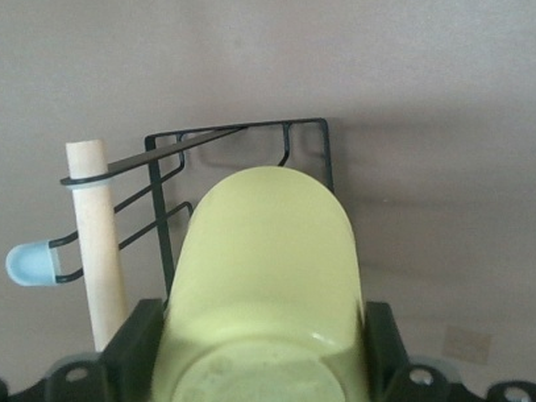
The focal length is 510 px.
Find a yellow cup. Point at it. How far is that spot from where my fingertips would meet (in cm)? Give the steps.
Where the fingertips would meet: pixel (267, 326), depth ≈ 16.4 cm
Yellow cup: pixel (261, 365), depth ≈ 12.5 cm
Forward = object depth − fingertip depth = 12.5 − 16.4 = -3.9 cm
Right of the fingertips ≈ 0.1 cm
Down from the fingertips ≈ -0.4 cm
Distance = √(forward² + right² + down²) = √((-3.9)² + 0.1² + (-0.4)²) = 3.9 cm
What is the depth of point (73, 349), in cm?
41.7
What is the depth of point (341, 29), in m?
0.336
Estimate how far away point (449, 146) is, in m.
0.331
